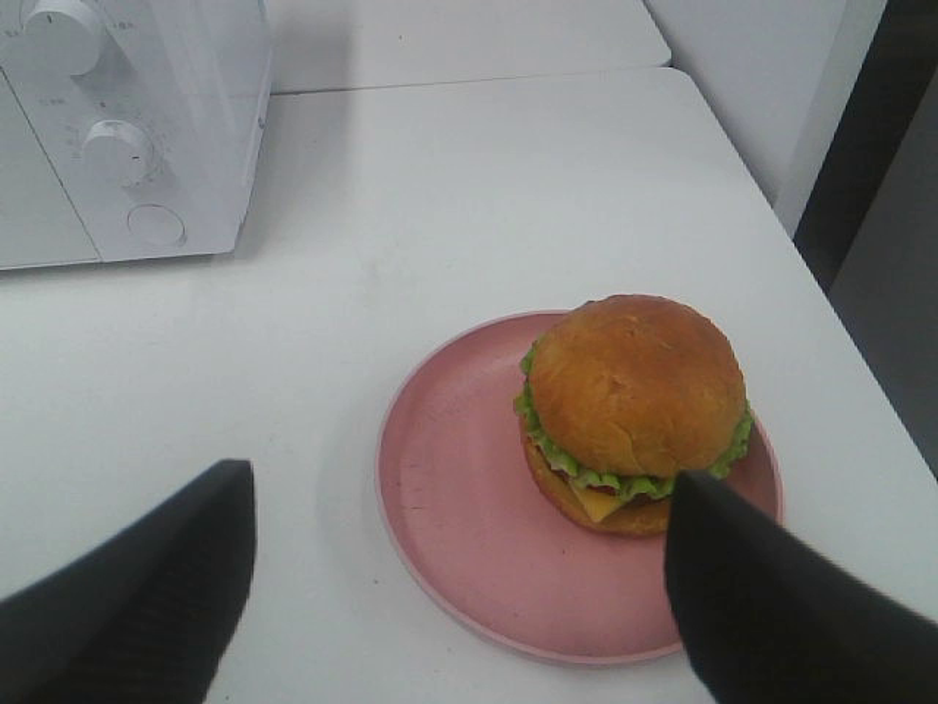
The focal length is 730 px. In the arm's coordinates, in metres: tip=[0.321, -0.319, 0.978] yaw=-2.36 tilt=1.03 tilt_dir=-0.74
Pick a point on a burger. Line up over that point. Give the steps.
Burger: pixel (633, 387)
Where the gripper would land: below the picture
Offset right in the picture ≈ 0.058 m
Offset up in the picture ≈ 0.131 m
Picture right, in the arm's axes = (cos(yaw), sin(yaw)) = (cos(-2.36), sin(-2.36)) = (-0.710, -0.704)
Picture up, in the arm's axes = (-sin(yaw), cos(yaw)) = (0.704, -0.710)
Move = offset right × picture right + offset up × picture up = 0.058 × (-0.710, -0.704) + 0.131 × (0.704, -0.710) = (0.051, -0.134) m
New position = tip + move = (0.321, -0.319) + (0.051, -0.134) = (0.372, -0.453) m
Distance to move = √(0.051² + (-0.134)²) = 0.143 m
Lined up before moving (within 0.02 m)? 0.143 ≥ 0.02, so no
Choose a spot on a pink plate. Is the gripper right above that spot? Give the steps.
Pink plate: pixel (441, 442)
Where the gripper would land: below the picture
Offset right in the picture ≈ -0.035 m
Offset up in the picture ≈ 0.158 m
Picture right, in the arm's axes = (cos(yaw), sin(yaw)) = (cos(-2.36), sin(-2.36)) = (-0.710, -0.704)
Picture up, in the arm's axes = (-sin(yaw), cos(yaw)) = (0.704, -0.710)
Move = offset right × picture right + offset up × picture up = -0.035 × (-0.710, -0.704) + 0.158 × (0.704, -0.710) = (0.136, -0.088) m
New position = tip + move = (0.321, -0.319) + (0.136, -0.088) = (0.457, -0.407) m
Distance to move = √(0.136² + (-0.088)²) = 0.162 m
Lined up (within 0.02 m)? 0.162 ≥ 0.02, so no
